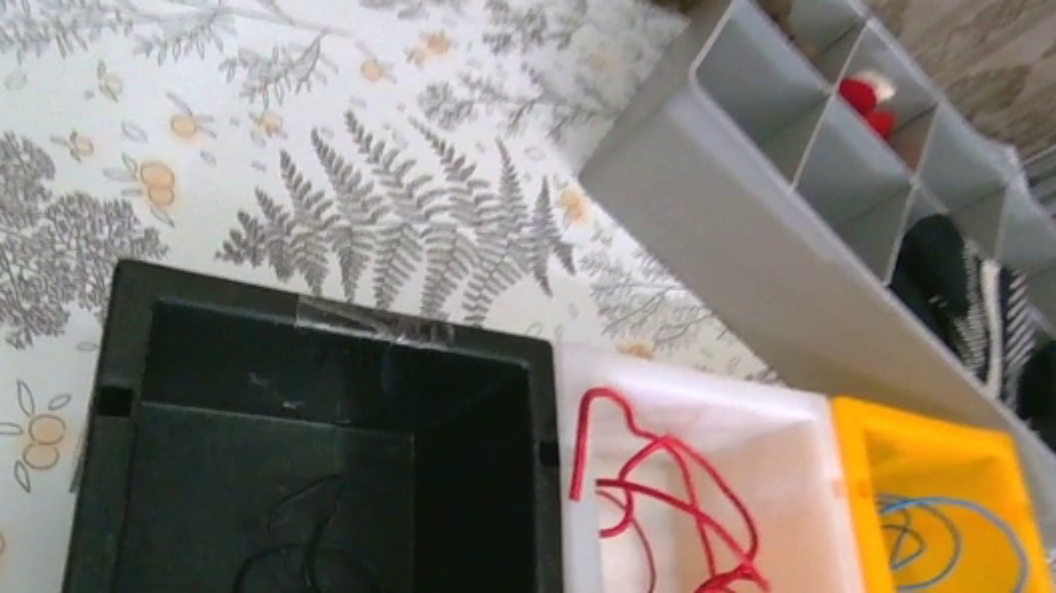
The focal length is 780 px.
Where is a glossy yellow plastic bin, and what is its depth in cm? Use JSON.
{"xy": [898, 453], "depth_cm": 31.0}
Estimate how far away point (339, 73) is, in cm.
32.5
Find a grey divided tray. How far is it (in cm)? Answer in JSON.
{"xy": [738, 167], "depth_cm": 31.8}
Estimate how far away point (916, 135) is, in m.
0.40
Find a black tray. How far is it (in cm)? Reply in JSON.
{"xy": [245, 397], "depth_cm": 24.4}
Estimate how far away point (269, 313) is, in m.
0.19
